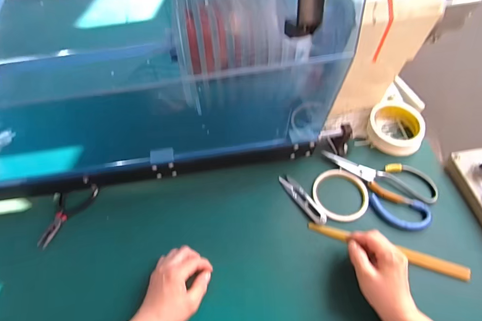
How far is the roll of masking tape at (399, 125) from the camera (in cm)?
54.1
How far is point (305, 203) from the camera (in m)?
0.484
